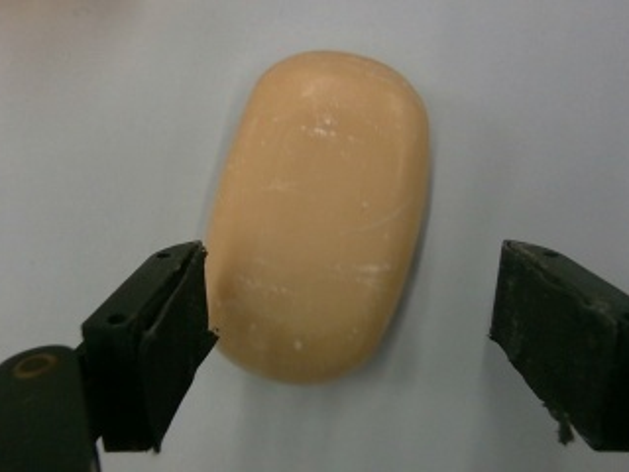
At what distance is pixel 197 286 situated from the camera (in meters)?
0.088

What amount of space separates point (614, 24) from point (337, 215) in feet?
0.366

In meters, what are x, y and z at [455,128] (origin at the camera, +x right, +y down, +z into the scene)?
(0.045, -0.034, 0.137)

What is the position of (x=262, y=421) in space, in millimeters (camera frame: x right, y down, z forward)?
(-17, 59, 135)

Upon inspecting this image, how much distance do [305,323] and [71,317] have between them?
85mm

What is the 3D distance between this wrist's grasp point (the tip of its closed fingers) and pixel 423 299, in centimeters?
3.4

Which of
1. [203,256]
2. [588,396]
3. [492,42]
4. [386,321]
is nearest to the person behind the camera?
[588,396]

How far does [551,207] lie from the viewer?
132mm

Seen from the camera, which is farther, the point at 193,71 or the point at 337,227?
the point at 193,71

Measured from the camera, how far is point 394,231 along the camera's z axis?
11.2cm

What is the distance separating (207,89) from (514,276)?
0.111m

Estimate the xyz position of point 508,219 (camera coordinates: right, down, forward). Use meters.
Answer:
(0.061, -0.005, 0.133)

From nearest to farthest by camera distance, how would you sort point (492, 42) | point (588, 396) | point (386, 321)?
point (588, 396)
point (386, 321)
point (492, 42)

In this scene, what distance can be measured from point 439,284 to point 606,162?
0.211ft

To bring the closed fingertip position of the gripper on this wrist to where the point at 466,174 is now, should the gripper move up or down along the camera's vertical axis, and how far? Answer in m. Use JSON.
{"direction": "up", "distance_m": 0.027}

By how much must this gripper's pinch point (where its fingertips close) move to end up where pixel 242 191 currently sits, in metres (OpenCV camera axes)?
(-0.029, -0.019, 0.001)

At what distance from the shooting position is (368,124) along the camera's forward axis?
113mm

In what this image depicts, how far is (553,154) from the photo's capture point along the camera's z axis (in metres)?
0.133

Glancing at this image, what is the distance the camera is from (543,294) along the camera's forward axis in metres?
0.079

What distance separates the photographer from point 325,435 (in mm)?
133

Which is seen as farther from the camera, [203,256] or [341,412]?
[341,412]

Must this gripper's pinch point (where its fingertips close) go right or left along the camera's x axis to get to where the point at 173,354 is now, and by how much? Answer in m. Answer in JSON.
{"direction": "left", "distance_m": 0.035}

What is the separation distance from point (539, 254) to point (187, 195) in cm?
10.5

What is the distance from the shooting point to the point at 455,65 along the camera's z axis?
13.8 centimetres

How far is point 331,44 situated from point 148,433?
0.124 m

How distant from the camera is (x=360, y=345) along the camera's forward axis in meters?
0.113
